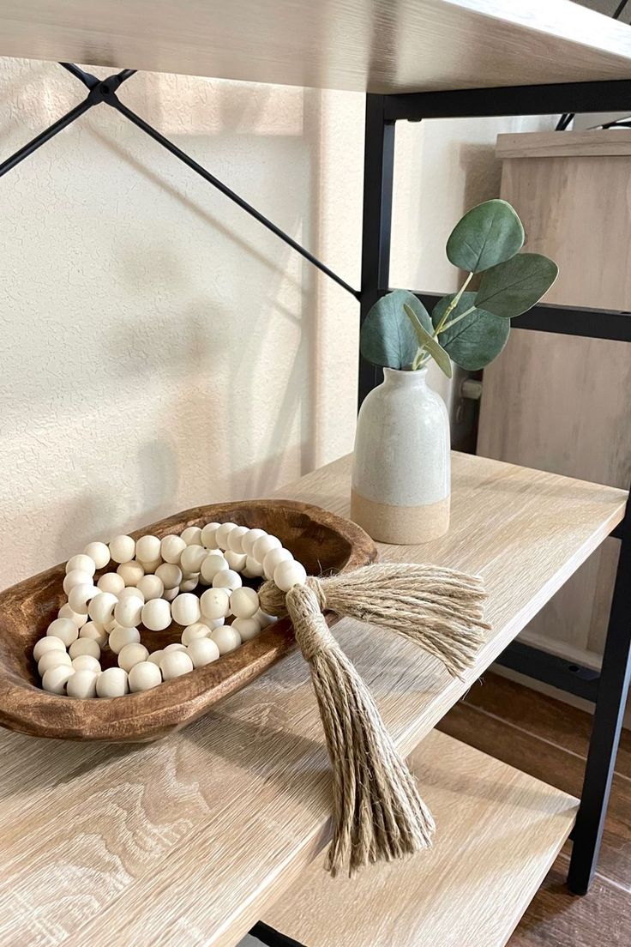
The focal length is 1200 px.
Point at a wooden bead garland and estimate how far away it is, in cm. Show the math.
Position in the image: (156, 606)
Edge pixels: (39, 663), (286, 549)
Size in the image = √((286 - 39)² + (663 - 549)²) = 272 px
Actual size ≈ 16.3 cm
Depth = focal length · actual size / size in the image = 1200 · 16.3 / 272 = 71.9 cm
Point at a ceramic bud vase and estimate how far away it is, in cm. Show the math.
Position in the image: (402, 461)
Edge pixels: (400, 543), (404, 372)
Size in the image = √((404 - 400)² + (543 - 372)²) = 171 px
Actual size ≈ 12.1 cm
Depth = focal length · actual size / size in the image = 1200 · 12.1 / 171 = 84.9 cm
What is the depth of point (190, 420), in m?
1.001
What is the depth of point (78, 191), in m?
0.853
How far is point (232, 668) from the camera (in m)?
0.661
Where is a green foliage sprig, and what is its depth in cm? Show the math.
Position in the image: (463, 310)
Edge pixels: (385, 366), (523, 242)
Size in the image = √((523 - 385)² + (366 - 242)²) = 186 px
Actual size ≈ 13.0 cm
Depth = focal length · actual size / size in the image = 1200 · 13.0 / 186 = 83.9 cm
